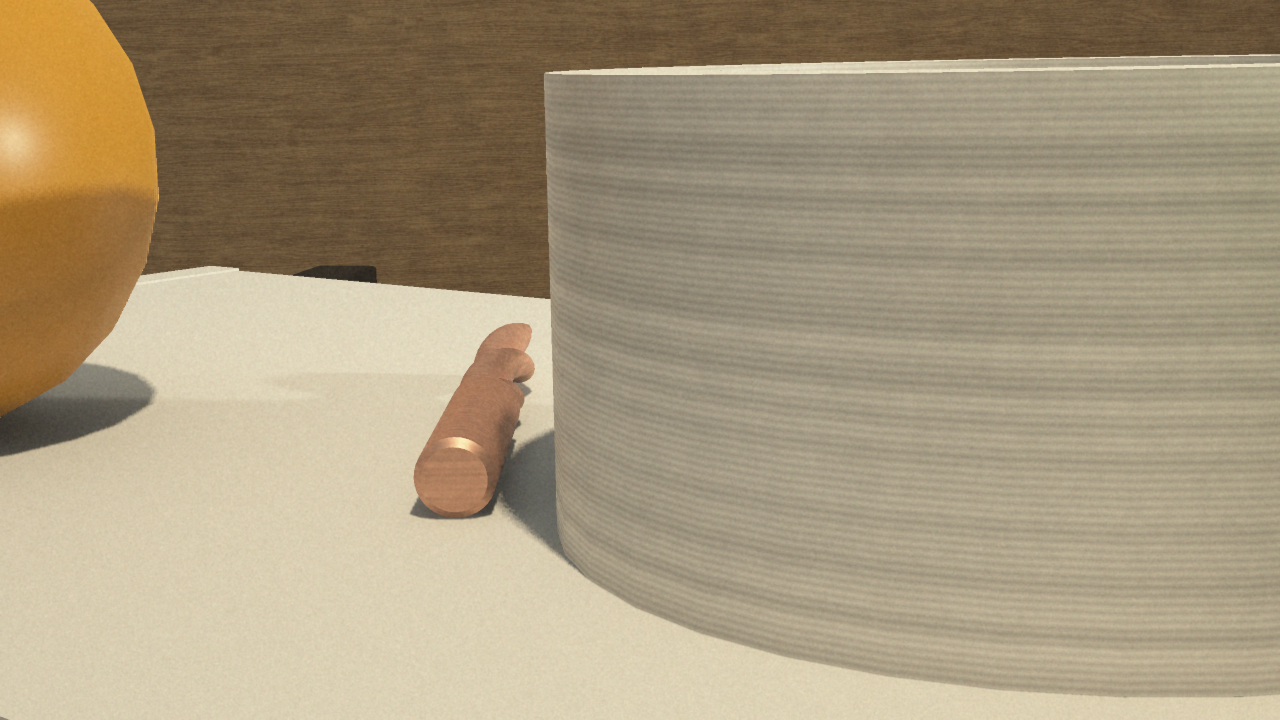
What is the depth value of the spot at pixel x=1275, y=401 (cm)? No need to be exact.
13

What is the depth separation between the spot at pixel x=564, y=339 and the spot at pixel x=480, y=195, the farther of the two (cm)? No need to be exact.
355

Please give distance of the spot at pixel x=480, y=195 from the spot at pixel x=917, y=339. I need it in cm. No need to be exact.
362

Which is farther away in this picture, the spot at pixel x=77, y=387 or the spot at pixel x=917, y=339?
spot at pixel x=77, y=387

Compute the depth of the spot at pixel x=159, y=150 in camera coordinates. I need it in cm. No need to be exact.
362

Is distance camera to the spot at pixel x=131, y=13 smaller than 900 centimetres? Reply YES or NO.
YES

